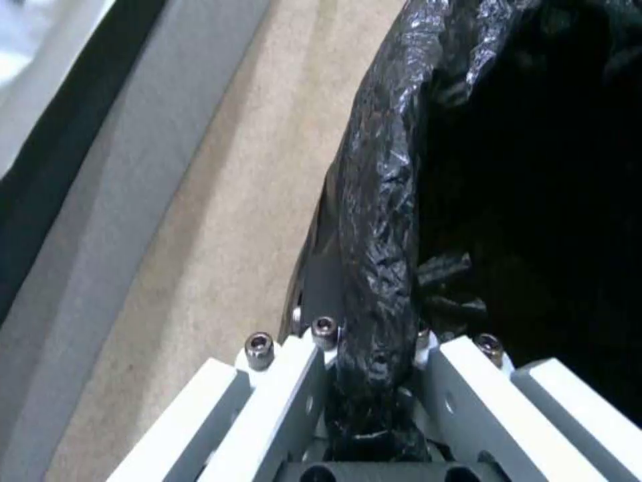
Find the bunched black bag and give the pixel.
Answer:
[378, 268]

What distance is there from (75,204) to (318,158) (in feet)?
1.174

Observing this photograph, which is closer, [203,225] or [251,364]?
[251,364]

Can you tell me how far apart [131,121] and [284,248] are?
0.862 feet

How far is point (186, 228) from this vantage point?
57.3 centimetres

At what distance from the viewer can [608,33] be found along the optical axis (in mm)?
138

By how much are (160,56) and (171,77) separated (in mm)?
35

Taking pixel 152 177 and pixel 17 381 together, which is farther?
pixel 152 177

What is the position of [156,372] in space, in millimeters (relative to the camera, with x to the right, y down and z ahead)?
(-250, 142, 485)

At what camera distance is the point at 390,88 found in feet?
0.333

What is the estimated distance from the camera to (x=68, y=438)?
469 millimetres

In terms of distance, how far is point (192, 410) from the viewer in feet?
0.245

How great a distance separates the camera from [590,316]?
0.201 m

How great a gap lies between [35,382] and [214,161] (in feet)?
1.188

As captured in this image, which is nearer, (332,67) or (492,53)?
(492,53)

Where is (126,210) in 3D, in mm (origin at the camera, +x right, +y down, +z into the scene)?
(-304, -40, 500)

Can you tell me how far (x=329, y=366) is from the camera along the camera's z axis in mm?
95

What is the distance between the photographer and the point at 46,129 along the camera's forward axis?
0.335m
